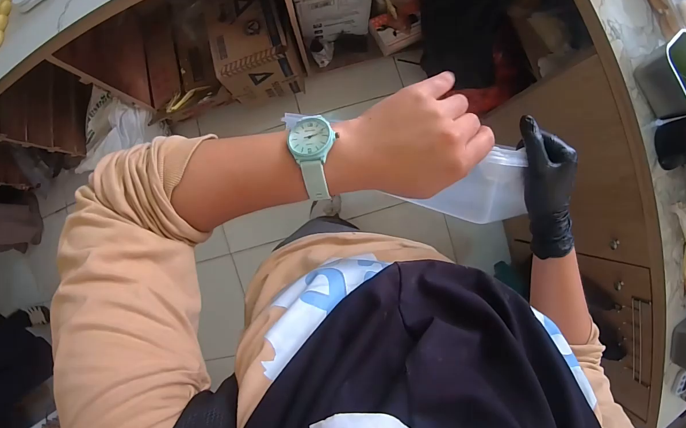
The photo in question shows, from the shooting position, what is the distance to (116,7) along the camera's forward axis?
503 mm

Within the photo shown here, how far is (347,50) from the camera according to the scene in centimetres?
120.1

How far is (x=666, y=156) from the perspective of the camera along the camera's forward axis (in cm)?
43.9

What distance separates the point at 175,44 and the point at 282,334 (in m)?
1.088

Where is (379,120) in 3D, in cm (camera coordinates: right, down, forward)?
(2.6, -6.5, 24.2)

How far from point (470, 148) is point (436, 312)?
0.121 meters

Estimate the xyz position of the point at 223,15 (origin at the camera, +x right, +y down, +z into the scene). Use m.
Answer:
(-0.351, -0.555, 0.859)

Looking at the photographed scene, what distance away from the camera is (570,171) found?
290 mm

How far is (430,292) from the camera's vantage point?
240mm

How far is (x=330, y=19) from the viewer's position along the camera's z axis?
1.019 m

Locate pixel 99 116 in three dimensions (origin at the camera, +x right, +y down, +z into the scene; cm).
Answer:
(-84.8, -31.4, 98.3)

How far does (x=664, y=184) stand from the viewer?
0.467 meters

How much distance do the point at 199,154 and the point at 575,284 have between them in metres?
0.377

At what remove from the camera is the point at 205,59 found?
88.5 cm

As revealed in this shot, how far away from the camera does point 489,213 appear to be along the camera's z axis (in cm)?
30.1
